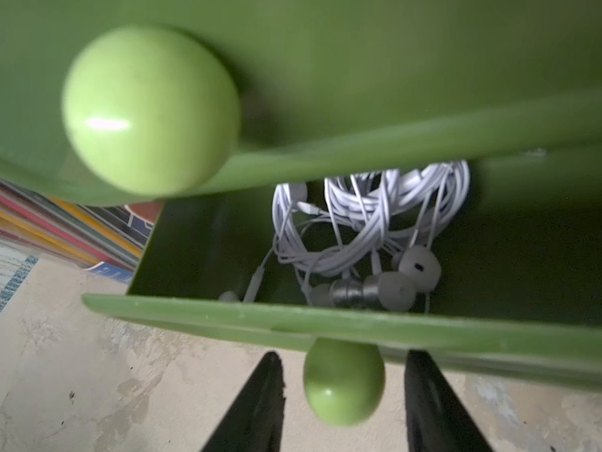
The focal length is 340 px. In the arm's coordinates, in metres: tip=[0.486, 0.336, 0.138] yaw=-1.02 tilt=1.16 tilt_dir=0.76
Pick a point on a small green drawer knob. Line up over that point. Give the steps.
Small green drawer knob: at (151, 100)
Where the gripper would land: (440, 413)
Offset right in the picture ≈ 0.009 m (measured parallel to the ground, though from here the point appears left of the landing spot)
Offset up in the picture ≈ 0.018 m
Picture right, in the arm's axes = (cos(yaw), sin(yaw)) = (cos(-1.02), sin(-1.02)) = (0.523, -0.852)
Picture up, in the arm's axes = (-sin(yaw), cos(yaw)) = (0.852, 0.523)
Move = offset right × picture right + offset up × picture up = 0.009 × (0.523, -0.852) + 0.018 × (0.852, 0.523) = (0.020, 0.002) m
New position = tip + move = (0.486, 0.336) + (0.020, 0.002) = (0.506, 0.338) m
Length of the move = √(0.020² + 0.002²) = 0.02010 m
Lined up before the move (within 0.02 m)? 0.02010 ≥ 0.02, so no
